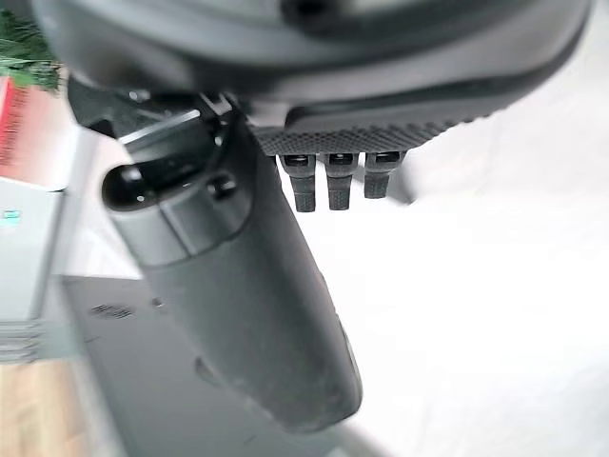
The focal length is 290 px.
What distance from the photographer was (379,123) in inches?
2.43

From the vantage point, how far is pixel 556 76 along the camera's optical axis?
0.433 meters

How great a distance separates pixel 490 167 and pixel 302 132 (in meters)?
0.523

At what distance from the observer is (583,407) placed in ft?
1.206

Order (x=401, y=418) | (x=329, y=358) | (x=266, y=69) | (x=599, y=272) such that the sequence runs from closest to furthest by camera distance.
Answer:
(x=266, y=69)
(x=329, y=358)
(x=599, y=272)
(x=401, y=418)

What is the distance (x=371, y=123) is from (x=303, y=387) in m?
0.061

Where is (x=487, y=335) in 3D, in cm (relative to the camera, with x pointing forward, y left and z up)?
(45.6, -29.3, -16.0)

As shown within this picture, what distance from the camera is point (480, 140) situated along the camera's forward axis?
0.499 meters

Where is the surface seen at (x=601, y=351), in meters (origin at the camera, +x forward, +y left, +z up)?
(0.363, -0.386, -0.151)

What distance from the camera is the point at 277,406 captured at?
6.8cm

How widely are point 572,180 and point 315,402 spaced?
1.714 feet

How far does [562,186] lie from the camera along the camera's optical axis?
0.414m

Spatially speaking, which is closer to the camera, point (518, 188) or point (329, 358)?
point (329, 358)

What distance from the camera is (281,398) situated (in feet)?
0.219

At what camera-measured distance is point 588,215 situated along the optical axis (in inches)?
15.36

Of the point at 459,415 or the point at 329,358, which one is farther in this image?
the point at 459,415

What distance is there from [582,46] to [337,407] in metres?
0.617

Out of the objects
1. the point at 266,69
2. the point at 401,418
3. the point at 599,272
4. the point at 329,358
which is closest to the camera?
the point at 266,69

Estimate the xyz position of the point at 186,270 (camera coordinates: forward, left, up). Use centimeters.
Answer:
(5.1, 2.0, -0.6)

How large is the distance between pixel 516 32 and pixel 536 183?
51.1cm

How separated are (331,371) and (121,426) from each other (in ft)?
1.901

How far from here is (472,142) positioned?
507 millimetres
